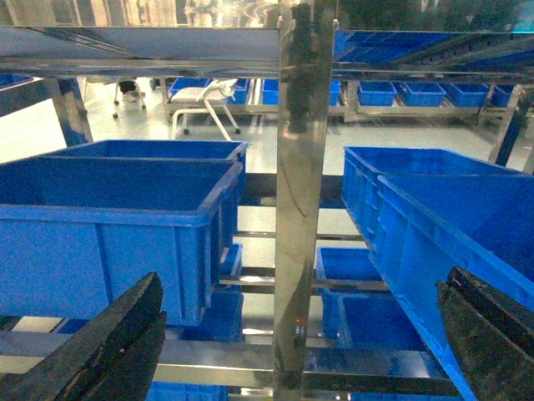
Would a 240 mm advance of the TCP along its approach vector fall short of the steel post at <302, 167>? no
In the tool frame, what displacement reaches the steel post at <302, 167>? 14 mm to the right, 43 mm down, 181 mm forward
